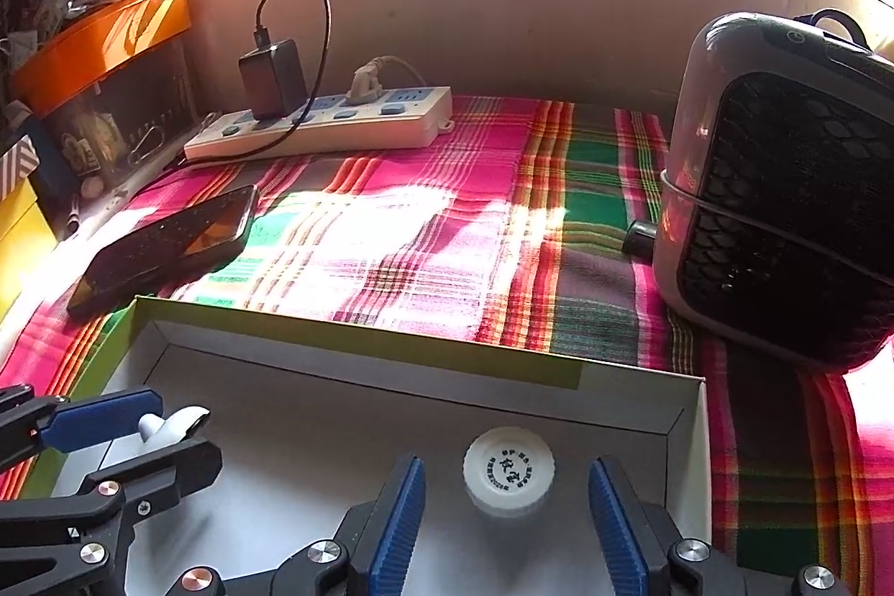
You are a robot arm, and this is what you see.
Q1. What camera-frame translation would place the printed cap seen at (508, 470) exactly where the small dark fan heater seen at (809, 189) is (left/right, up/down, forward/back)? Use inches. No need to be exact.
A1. right 4; up 3; back 1

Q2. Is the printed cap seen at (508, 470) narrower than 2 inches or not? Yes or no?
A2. yes

